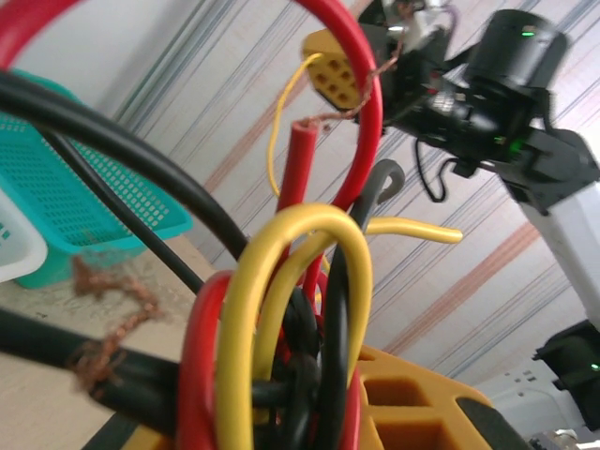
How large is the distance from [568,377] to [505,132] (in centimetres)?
27.2

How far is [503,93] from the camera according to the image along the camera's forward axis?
319mm

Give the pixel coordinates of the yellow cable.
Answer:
[274,141]

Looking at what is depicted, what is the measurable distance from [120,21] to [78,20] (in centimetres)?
8.6

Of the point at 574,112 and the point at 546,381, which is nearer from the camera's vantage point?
the point at 546,381

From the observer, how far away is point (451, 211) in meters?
0.70

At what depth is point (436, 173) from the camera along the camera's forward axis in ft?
2.30

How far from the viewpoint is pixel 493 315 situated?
2.323 ft

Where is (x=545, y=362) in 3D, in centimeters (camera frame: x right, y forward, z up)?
(29.0, 42.1, -16.3)

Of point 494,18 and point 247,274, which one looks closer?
point 247,274

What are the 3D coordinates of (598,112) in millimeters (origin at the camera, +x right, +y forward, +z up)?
(524, 627, 190)

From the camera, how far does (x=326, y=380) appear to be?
61 mm

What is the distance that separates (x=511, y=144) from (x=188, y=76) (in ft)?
2.24

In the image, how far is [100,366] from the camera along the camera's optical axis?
0.05 m

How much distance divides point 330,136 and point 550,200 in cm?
46.9

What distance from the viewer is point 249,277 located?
52mm

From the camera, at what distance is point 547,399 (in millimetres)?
385
